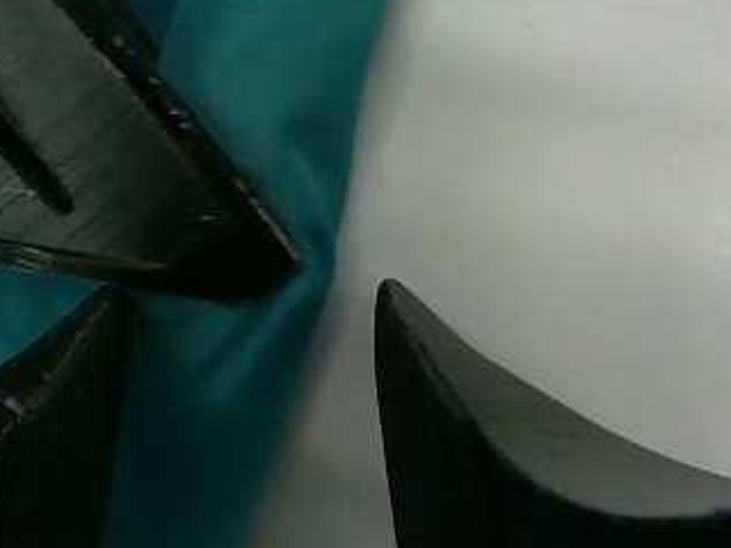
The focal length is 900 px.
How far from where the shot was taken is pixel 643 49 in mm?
142

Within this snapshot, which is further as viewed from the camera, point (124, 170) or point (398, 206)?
point (398, 206)

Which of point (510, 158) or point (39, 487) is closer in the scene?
point (39, 487)

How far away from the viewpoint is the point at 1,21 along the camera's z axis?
0.389 feet

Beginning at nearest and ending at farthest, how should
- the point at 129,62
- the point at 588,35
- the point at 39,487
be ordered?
the point at 39,487
the point at 129,62
the point at 588,35

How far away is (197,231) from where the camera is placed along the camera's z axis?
0.442ft

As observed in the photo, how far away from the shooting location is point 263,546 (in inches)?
6.56

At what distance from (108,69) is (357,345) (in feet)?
0.22

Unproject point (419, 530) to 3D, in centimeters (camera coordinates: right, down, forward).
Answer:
(0.6, 3.2, 11.6)

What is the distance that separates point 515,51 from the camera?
15.1 centimetres

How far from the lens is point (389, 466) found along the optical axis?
0.14 metres

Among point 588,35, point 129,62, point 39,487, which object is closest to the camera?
point 39,487

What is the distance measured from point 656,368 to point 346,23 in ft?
0.25

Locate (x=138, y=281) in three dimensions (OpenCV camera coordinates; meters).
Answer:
(-0.035, 0.001, 0.137)

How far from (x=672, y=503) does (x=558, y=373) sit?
0.249 ft

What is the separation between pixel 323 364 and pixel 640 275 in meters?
0.06

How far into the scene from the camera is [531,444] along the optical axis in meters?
0.09

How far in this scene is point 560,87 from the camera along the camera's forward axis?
0.15m

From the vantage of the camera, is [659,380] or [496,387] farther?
[659,380]

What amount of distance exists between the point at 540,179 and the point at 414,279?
1.06 inches

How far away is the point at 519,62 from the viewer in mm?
150

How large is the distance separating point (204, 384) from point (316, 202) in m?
0.04

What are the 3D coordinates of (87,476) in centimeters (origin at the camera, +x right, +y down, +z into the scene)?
(-3.7, 2.7, 11.7)
